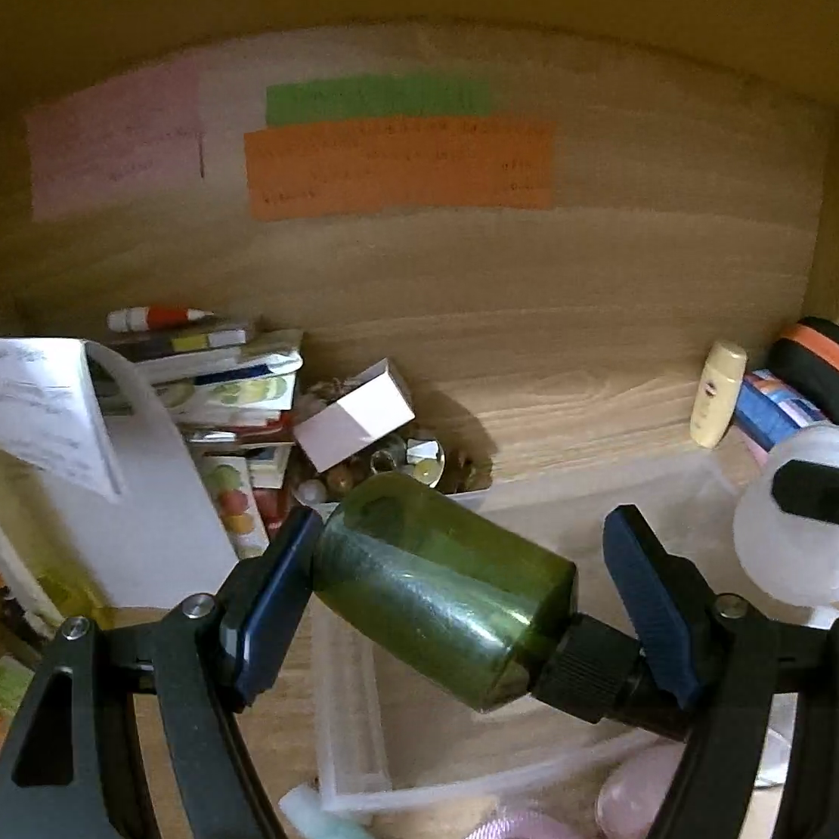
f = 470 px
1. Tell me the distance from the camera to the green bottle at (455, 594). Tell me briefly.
Estimated at 84 millimetres.
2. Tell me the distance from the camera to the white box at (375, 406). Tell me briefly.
Estimated at 276 millimetres.
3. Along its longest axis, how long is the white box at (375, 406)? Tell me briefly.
It measures roughly 76 millimetres.
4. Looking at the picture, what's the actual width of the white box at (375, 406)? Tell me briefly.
It's about 33 millimetres across.
